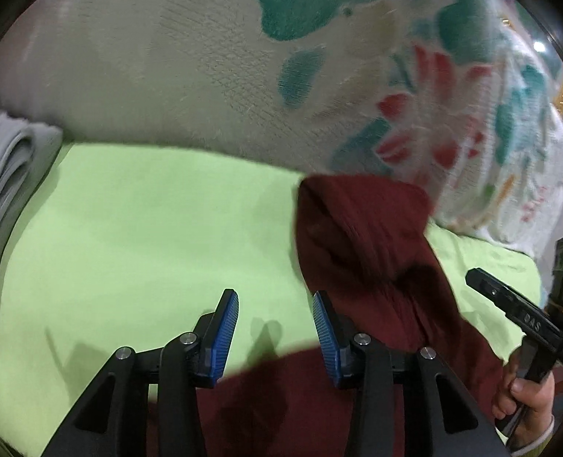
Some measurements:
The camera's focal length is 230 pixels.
The estimated depth of the dark red hooded garment at (x=368, y=255) from the camera is 14.9 centimeters.
Measured from the camera, the light green sheet at (x=141, y=240) is 14.9 centimeters away.
As the crow flies, the surface at (x=209, y=301) to the dark red hooded garment at (x=368, y=255) is 11.5 centimeters.
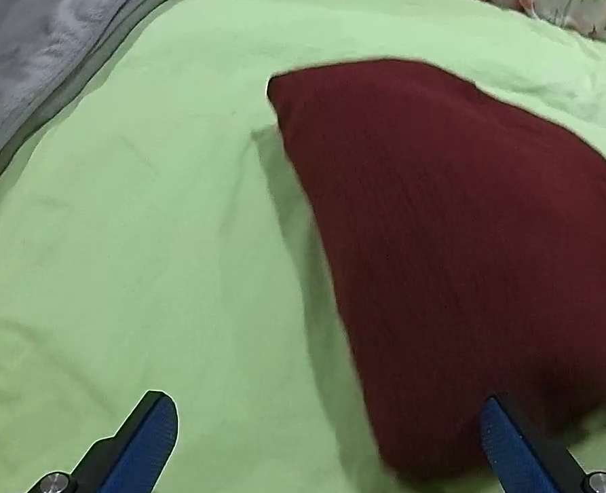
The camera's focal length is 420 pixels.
The estimated depth of the surface at (x=103, y=369) from the camera is 18.9 centimeters.
Measured from the camera, the dark red ribbed knit garment at (x=484, y=259) is 14.7 centimeters away.
As the crow flies, the light green sheet at (x=131, y=300) to the dark red ribbed knit garment at (x=484, y=259) is 17.6 centimeters.
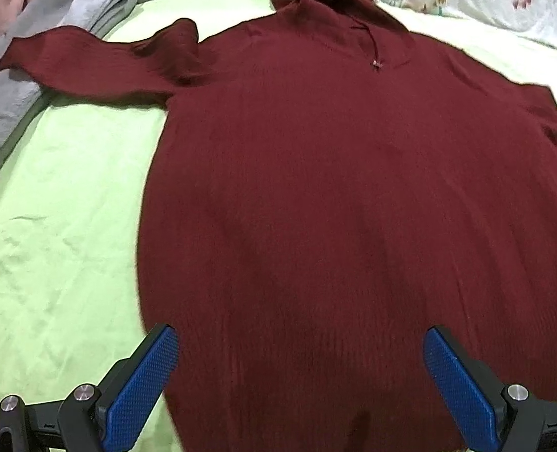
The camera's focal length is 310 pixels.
The estimated depth of the lime-green sheet at (x=36, y=252) from the camera is 20.3 centimeters.
Measured from the camera, the surface at (x=384, y=409) is 15.2 centimeters away.
As the crow flies, the surface at (x=129, y=114) to the surface at (x=64, y=297) is 20.9 centimeters.
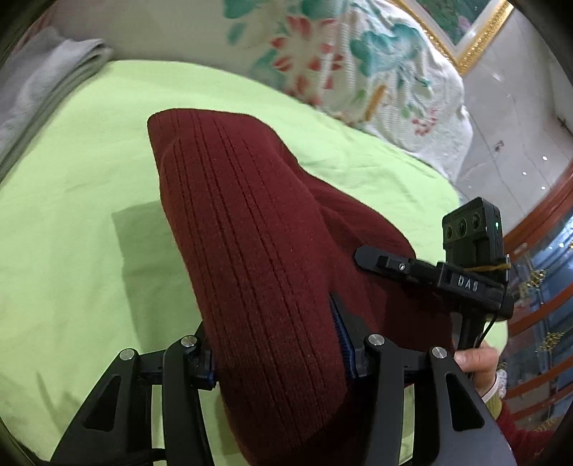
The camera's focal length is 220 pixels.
The estimated depth of the surface at (x=302, y=95) from the camera is 42.5 centimeters.
Measured from the camera, the floral quilt at (x=358, y=65) is 37.2 centimeters away.
As the crow flies, the floral quilt at (x=358, y=65) to the maroon sweater at (x=251, y=251) is 53.9 centimeters.
